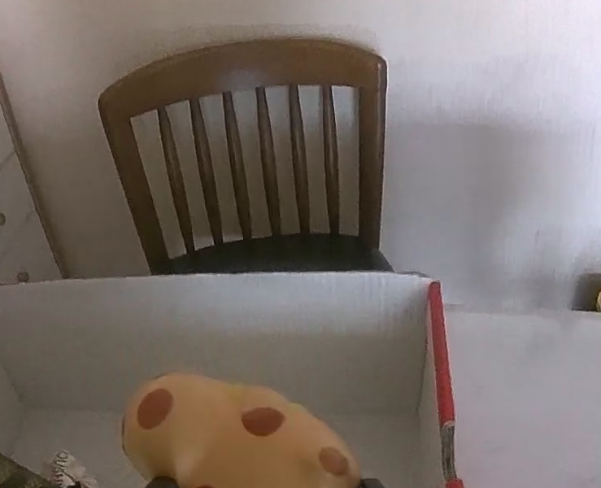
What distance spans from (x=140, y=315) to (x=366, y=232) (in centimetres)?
78.5

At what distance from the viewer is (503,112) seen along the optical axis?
39.60 inches

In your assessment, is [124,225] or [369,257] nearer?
[369,257]

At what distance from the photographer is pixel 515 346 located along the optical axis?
0.406m

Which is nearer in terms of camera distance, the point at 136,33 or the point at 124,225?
the point at 136,33

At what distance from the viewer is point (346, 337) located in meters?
0.328

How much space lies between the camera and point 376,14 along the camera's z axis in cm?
92.6

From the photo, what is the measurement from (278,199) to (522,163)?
45.2 centimetres

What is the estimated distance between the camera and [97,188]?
1146 millimetres

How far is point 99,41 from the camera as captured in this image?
38.17 inches

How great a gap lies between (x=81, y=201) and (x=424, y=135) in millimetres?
670

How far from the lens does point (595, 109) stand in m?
0.977

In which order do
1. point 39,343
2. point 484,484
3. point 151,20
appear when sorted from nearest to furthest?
point 484,484, point 39,343, point 151,20

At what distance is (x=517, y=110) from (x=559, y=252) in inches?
13.04

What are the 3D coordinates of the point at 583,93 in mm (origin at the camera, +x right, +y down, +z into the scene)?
(493, -280, 963)

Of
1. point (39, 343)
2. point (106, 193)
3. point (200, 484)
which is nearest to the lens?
point (200, 484)

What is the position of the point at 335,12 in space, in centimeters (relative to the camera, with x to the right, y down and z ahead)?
(5.9, -37.6, 92.9)

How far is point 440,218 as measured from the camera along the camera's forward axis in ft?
3.734

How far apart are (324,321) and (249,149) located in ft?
2.458

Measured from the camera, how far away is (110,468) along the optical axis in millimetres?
342

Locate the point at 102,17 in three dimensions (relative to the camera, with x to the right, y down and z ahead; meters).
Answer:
(-0.327, -0.397, 0.944)

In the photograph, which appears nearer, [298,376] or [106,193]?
[298,376]

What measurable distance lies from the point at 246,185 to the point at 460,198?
1.298 ft
